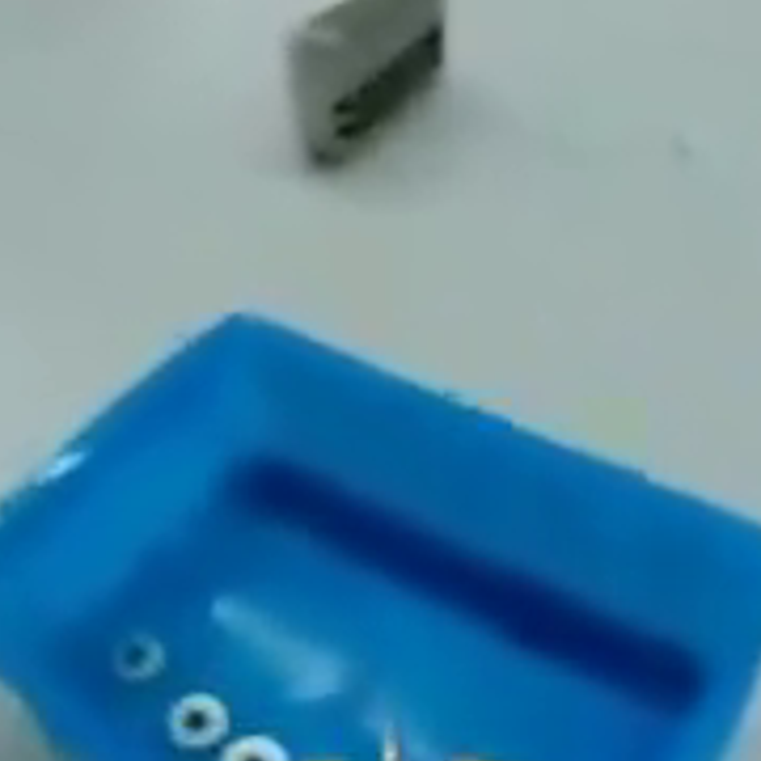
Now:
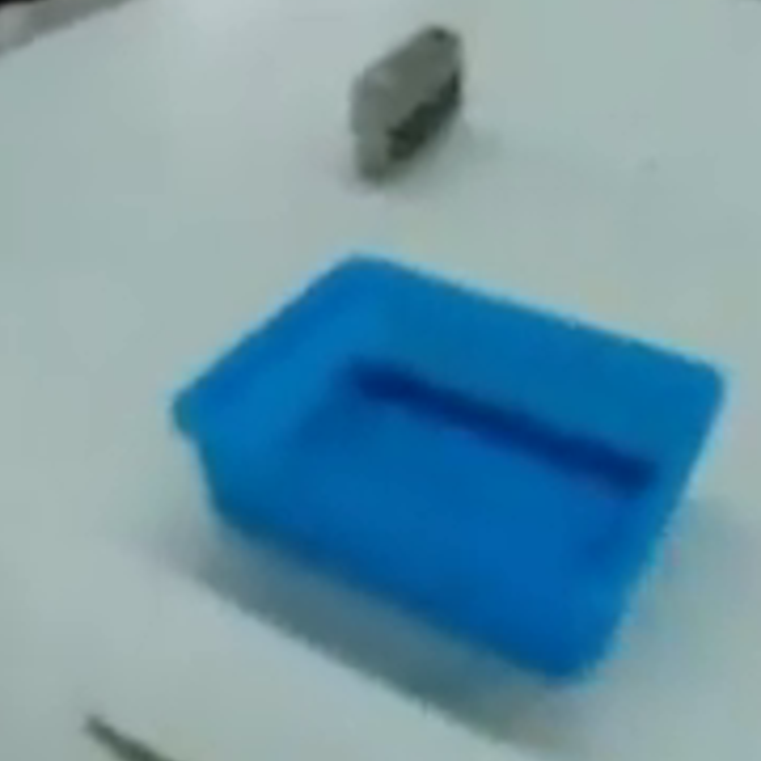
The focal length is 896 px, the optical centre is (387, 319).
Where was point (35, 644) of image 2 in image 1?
out of view
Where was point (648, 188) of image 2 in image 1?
[681, 181]
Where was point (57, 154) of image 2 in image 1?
out of view
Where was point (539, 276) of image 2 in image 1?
[525, 315]
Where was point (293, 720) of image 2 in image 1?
out of view
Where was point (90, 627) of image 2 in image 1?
out of view
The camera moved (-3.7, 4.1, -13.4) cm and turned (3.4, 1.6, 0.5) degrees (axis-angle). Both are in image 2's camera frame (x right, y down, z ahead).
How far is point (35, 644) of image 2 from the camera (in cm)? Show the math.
In image 1: out of view, so can't triangulate
Depth ≈ 29.0 cm
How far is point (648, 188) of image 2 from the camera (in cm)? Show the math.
In image 1: (681, 181)
Lens distortion: too large to triangulate
Depth ≈ 55.1 cm
